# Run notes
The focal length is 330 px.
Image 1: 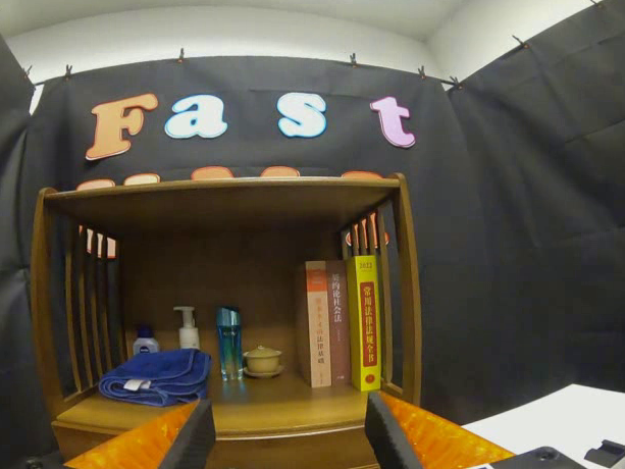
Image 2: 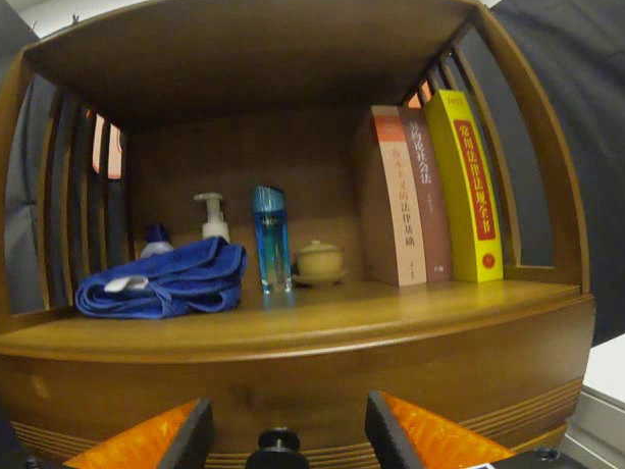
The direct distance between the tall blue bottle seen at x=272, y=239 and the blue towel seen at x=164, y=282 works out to 0.26 m.
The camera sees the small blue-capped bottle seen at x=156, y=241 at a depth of 0.58 m.
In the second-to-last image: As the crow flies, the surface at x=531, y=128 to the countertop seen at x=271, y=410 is 1.67 m.
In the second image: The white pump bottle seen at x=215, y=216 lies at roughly 0.59 m from the camera.
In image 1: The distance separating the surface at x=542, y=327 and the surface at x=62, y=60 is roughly 3.00 m.
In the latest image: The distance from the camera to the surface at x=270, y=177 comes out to 0.65 m.
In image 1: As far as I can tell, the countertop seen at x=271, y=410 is 0.50 m from the camera.
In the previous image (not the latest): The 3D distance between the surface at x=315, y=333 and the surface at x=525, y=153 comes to 1.40 m.
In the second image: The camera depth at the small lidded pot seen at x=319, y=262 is 0.55 m.
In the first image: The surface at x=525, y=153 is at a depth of 1.32 m.
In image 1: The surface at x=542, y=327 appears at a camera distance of 1.12 m.
